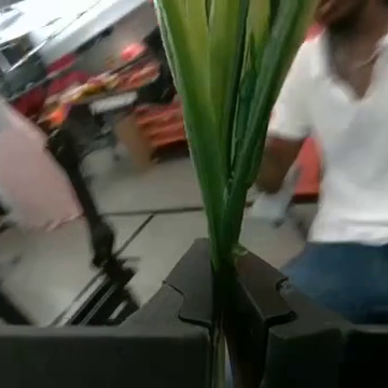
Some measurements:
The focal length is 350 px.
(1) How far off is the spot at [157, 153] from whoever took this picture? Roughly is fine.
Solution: 4396 mm
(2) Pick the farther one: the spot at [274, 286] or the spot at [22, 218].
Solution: the spot at [22, 218]
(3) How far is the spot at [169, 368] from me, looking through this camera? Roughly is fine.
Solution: 34 mm
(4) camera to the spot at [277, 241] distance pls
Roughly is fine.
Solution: 2190 mm
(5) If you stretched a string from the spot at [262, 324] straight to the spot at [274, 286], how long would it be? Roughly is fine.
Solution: 11 mm
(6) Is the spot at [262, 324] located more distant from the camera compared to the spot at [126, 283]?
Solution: no
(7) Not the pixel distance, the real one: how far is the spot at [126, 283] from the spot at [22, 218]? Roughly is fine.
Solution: 4081 mm
